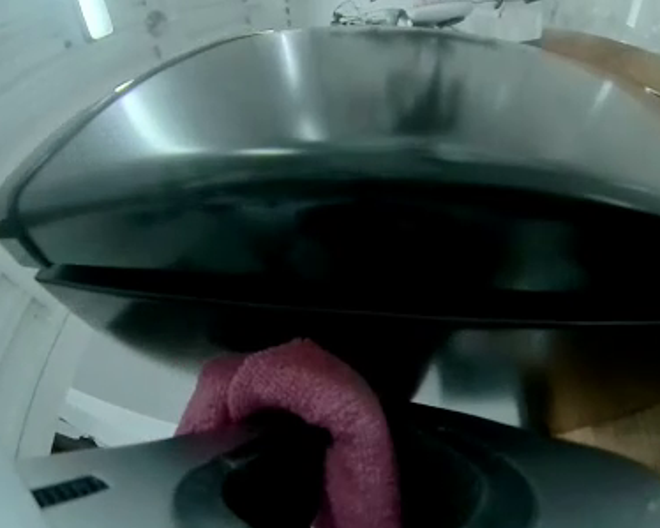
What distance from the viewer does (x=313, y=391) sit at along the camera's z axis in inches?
3.48

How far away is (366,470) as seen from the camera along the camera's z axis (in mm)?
75

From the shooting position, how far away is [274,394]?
0.301 ft

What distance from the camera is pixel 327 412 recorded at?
0.085 m
